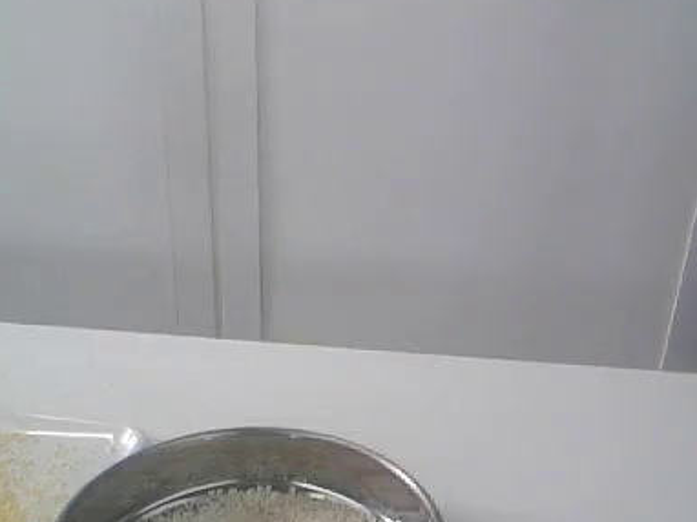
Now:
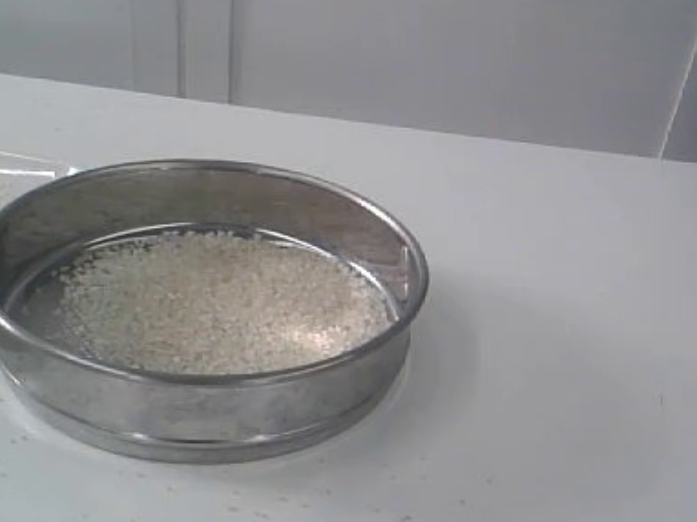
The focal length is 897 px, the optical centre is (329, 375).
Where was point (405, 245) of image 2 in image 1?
[426, 510]
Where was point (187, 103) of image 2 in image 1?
[224, 343]
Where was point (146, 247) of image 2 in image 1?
[195, 509]
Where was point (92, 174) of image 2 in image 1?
[152, 451]
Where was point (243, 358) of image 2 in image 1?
out of view
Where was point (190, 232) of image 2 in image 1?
[233, 490]
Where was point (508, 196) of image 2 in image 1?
[519, 422]
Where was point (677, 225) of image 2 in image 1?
[679, 444]
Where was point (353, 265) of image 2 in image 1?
[380, 516]
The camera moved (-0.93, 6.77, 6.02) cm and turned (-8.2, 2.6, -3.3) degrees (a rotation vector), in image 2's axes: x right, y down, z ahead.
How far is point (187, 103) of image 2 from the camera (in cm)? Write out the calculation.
In image 1: (224, 343)
Lens distortion: small
Corrected for the turn = (224, 343) rotated by (8.2, -2.6, 3.3) degrees = (186, 205)
Disparity in y = 205 - 103 = 102 px
Pixels from centre = 205 - 375 = -170 px
Depth = (focal length * move down - pixels from centre * move ahead) / disparity = (897 * 6.77 - (-170) * 6.02) / 102 = (6072.69 - (-1023.4)) / 102 = 7096.09 / 102 = 69.6 cm
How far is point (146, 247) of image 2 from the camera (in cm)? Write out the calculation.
In image 1: (195, 509)
Lens distortion: small
Corrected for the turn = (195, 509) rotated by (8.2, -2.6, 3.3) degrees = (151, 371)
Disparity in y = 371 - 247 = 124 px
Pixels from centre = 371 - 375 = -4 px
Depth = (focal length * move down - pixels from centre * move ahead) / disparity = (897 * 6.77 - (-4) * 6.02) / 124 = (6072.69 - (-24.08)) / 124 = 6096.77 / 124 = 49.2 cm
